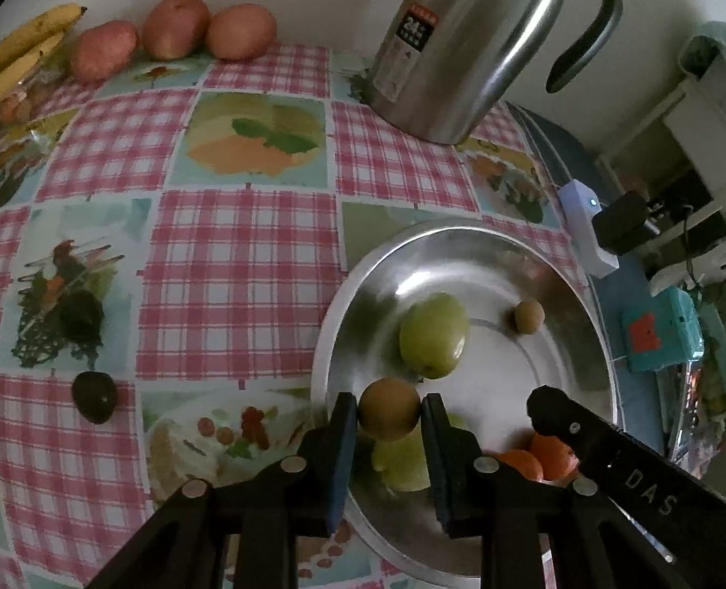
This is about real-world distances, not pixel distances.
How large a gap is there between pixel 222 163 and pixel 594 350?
31.6 cm

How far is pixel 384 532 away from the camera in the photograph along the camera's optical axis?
0.124 meters

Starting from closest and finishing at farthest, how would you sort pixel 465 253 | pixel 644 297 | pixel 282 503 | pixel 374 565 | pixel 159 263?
pixel 282 503 < pixel 374 565 < pixel 159 263 < pixel 465 253 < pixel 644 297

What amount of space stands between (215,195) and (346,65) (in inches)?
9.25

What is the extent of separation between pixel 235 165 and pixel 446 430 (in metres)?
0.210

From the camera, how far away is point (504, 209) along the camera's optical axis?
27.8 centimetres

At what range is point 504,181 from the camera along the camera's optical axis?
0.973 ft

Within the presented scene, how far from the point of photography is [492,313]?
8.88 inches

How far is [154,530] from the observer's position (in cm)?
4.8

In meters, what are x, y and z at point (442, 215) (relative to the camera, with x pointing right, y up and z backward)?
(0.061, 0.062, -0.247)

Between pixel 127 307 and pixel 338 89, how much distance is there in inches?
10.57

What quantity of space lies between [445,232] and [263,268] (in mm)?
112

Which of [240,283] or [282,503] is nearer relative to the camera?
[282,503]

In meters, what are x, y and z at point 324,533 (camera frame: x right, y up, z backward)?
(-0.010, -0.056, -0.063)

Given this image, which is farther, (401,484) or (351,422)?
(401,484)

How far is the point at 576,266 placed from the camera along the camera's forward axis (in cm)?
28.7

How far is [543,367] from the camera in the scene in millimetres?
222

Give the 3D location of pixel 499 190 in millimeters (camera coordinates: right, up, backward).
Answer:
(129, 102, -286)

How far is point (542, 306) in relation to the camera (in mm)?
233

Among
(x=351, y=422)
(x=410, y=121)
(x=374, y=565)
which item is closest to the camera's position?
(x=351, y=422)

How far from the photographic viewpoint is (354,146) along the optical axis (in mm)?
248

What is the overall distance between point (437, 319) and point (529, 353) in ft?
0.349

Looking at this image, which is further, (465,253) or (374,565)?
(465,253)
